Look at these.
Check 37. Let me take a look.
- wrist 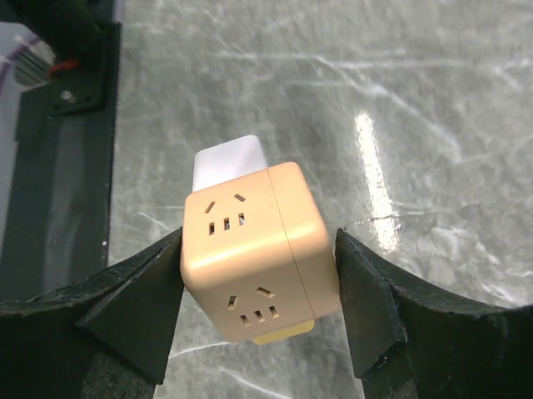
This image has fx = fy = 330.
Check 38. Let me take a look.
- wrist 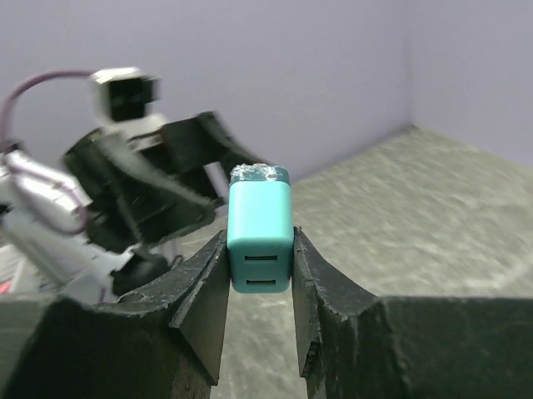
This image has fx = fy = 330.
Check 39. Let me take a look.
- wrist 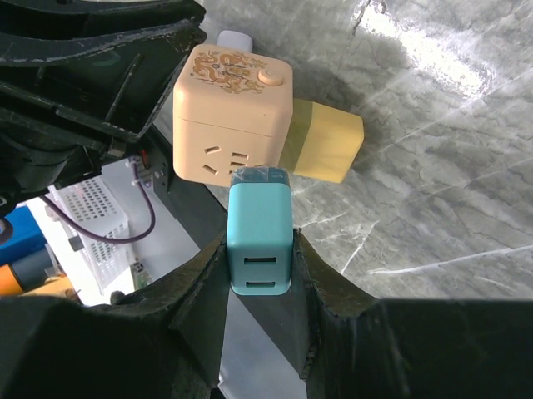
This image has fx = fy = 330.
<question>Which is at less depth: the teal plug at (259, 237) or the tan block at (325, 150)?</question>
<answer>The teal plug</answer>
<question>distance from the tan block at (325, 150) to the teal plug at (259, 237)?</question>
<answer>81 millimetres</answer>
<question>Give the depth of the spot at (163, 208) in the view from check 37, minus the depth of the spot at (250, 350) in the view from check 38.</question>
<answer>248 millimetres</answer>
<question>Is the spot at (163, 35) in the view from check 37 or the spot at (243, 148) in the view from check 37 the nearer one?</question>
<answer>The spot at (243, 148) in the view from check 37</answer>
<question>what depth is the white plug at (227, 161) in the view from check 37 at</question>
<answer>197 millimetres</answer>
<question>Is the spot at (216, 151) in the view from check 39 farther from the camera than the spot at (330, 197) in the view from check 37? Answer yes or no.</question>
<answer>No</answer>
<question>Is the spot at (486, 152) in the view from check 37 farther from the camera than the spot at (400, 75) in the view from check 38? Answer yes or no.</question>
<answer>No</answer>
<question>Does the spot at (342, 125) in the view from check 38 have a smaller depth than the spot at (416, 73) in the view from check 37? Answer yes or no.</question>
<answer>No</answer>
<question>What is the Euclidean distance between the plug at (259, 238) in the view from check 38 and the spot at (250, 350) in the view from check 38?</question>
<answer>70 millimetres</answer>
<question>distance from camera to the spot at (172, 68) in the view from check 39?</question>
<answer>194 millimetres</answer>
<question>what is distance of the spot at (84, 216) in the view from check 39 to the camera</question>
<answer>664 millimetres</answer>
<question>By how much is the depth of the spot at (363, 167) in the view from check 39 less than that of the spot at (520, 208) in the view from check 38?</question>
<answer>351 millimetres</answer>
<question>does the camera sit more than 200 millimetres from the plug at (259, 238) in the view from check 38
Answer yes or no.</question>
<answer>No</answer>
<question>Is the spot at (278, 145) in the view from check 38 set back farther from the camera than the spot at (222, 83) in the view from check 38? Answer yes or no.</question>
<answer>Yes</answer>
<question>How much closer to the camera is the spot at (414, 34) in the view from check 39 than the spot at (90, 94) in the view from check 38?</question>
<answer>486 millimetres</answer>
